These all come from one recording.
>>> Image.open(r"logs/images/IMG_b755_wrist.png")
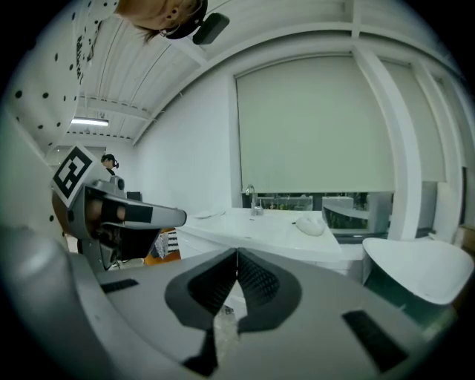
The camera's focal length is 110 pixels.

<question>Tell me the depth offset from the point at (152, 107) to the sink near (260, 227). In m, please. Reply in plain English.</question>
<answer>Looks like -1.06 metres.</answer>
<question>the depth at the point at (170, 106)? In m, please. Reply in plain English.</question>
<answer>The depth is 1.70 metres.</answer>
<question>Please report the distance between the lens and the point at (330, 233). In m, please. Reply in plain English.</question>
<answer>Around 0.44 metres.</answer>
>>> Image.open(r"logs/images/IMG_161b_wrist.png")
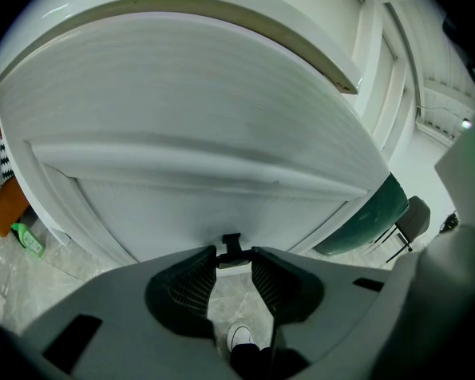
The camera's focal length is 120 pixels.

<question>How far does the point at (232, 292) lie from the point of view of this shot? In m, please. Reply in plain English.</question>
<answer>0.41 metres from the camera.</answer>
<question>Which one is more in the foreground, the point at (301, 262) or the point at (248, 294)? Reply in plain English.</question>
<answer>The point at (301, 262) is closest.</answer>
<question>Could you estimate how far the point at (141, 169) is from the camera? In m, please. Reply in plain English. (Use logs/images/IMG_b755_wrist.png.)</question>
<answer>Its depth is about 2.52 metres.</answer>
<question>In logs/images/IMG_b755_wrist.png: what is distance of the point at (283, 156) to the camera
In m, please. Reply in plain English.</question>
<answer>It's 1.00 metres away.</answer>
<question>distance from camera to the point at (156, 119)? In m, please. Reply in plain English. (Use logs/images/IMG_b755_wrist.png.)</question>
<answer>2.00 metres.</answer>
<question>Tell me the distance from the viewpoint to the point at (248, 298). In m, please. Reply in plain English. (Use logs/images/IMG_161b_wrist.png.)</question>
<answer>That's 0.40 metres.</answer>
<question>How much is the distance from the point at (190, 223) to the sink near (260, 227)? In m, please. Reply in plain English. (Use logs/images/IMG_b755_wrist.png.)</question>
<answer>It comes to 0.49 metres.</answer>
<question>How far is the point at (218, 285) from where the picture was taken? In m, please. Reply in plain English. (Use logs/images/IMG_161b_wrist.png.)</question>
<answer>0.42 metres.</answer>
